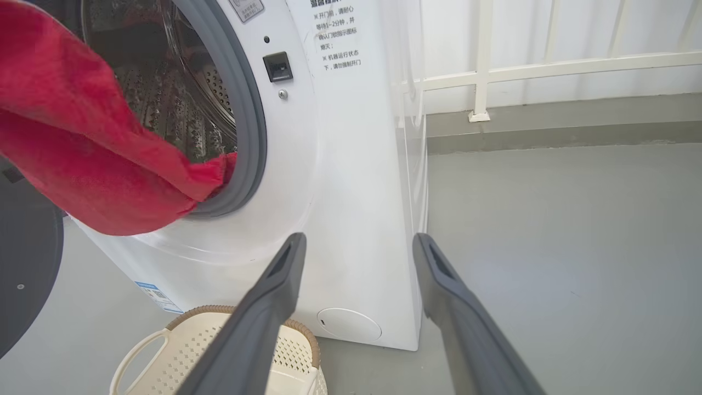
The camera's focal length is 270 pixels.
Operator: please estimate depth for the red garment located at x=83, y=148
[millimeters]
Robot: Close to 223 millimetres.
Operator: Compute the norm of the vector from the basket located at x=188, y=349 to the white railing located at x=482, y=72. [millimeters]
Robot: It's about 972 millimetres.
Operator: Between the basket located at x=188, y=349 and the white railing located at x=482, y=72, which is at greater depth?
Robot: The farther one is the white railing.
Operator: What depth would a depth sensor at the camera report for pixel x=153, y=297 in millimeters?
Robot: Pixel x=153, y=297 sits about 543 millimetres away.
